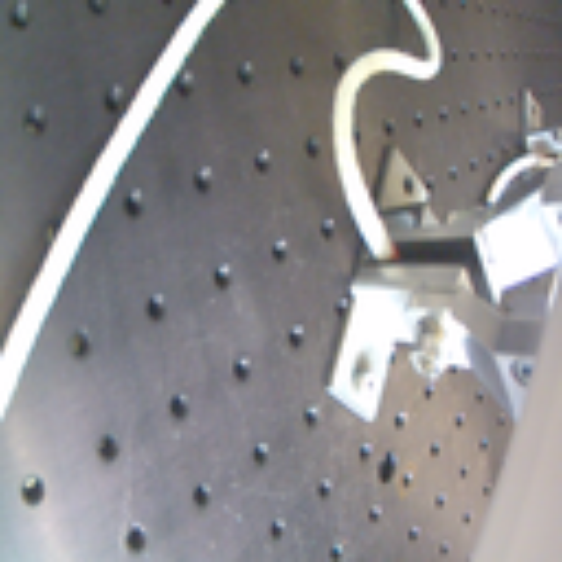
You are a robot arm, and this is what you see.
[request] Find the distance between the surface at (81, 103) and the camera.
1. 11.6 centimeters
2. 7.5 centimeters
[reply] 1
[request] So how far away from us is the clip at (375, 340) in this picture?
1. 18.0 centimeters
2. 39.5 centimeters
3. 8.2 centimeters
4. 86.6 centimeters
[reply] 1
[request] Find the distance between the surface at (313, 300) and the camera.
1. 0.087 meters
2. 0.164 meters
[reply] 2
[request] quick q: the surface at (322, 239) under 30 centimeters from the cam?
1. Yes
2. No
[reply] 1
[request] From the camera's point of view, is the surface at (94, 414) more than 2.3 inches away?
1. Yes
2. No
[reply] 1
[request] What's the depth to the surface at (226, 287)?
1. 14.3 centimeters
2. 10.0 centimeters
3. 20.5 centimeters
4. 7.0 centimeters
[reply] 1
